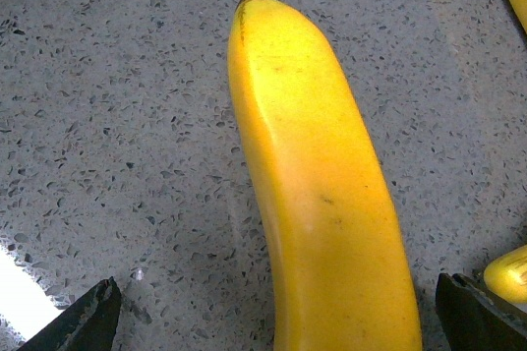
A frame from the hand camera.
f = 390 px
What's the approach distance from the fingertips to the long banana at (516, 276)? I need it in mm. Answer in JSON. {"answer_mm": 14}
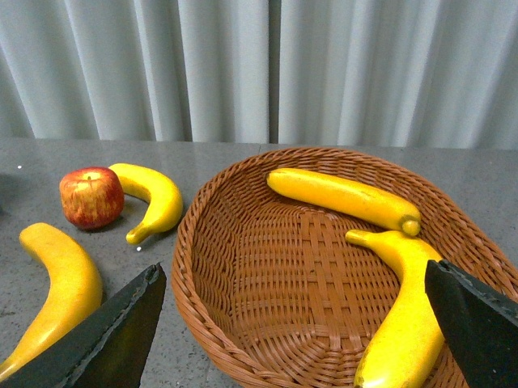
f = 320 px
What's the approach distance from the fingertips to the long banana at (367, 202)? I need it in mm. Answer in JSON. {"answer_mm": 220}
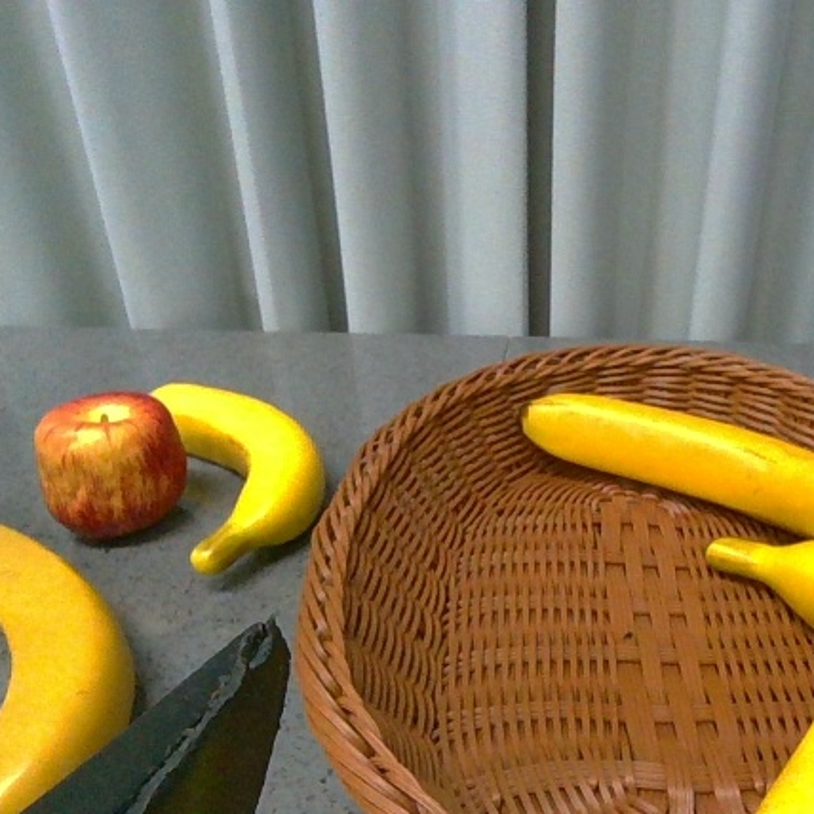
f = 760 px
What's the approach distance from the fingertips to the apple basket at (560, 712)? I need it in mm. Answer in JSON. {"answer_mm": 116}
